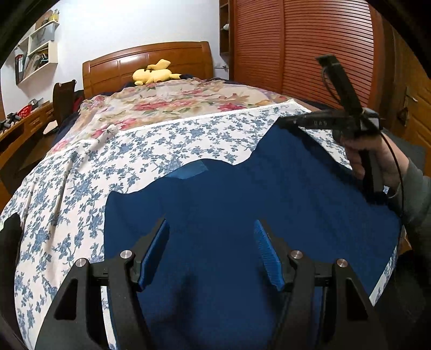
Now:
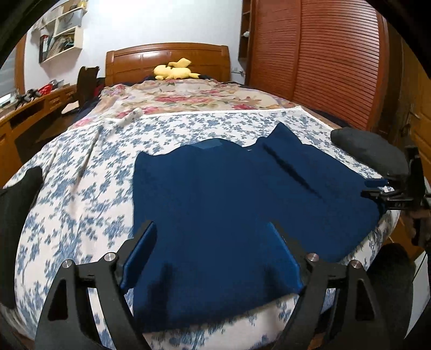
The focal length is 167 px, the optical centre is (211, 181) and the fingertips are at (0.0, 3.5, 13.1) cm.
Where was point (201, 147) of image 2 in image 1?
[181, 177]
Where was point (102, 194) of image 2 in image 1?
[78, 249]
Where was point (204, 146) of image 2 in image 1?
[184, 175]
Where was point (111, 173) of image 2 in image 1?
[84, 221]
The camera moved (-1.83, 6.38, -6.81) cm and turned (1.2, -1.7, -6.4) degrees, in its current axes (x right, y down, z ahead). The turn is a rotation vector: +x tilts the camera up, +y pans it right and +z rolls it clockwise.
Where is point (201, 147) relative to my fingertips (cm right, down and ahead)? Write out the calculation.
Match in image 1: (181, 177)
Lens distortion: small
Without the rotation = (181, 177) rotated by (-1.2, 1.7, 6.4) degrees = (187, 177)
Shift in y = 177 - 147 = 30 px
Pixels from centre = 177 - 181 = -4 px
Depth = (focal length × move down - pixels from centre × move ahead) / shift = (167 × 6.38 - (-4) × (-6.81)) / 30 = (1065.46 - 27.24) / 30 = 1038.22 / 30 = 34.6 cm
Right of the camera ≈ -2.2 cm
Down from the camera ≈ -7.2 cm
From the fingertips = (right, down, depth) - fingertips = (-2.2, -7.2, 34.6) - (0.0, 3.5, 13.1) = (-2.2, -10.7, 21.5) cm
Would the fingertips close on that exact spot? no
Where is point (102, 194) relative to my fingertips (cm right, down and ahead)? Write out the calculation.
Match in image 1: (78, 249)
Lens distortion: too large to triangulate
Estimated depth ≈ 24.9 cm
Right of the camera ≈ -19.3 cm
Down from the camera ≈ 2.3 cm
From the fingertips = (right, down, depth) - fingertips = (-19.3, 2.3, 24.9) - (0.0, 3.5, 13.1) = (-19.3, -1.2, 11.8) cm
Would the fingertips close on that exact spot? no
